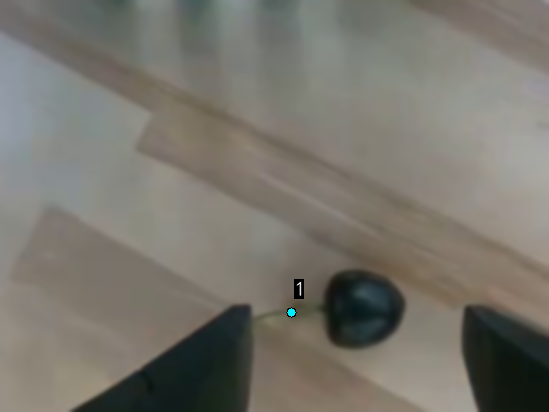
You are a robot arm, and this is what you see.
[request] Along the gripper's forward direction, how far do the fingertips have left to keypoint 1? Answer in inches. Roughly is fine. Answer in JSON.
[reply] {"result_in": 2}
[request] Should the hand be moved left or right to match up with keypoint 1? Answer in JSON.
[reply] {"result": "left"}
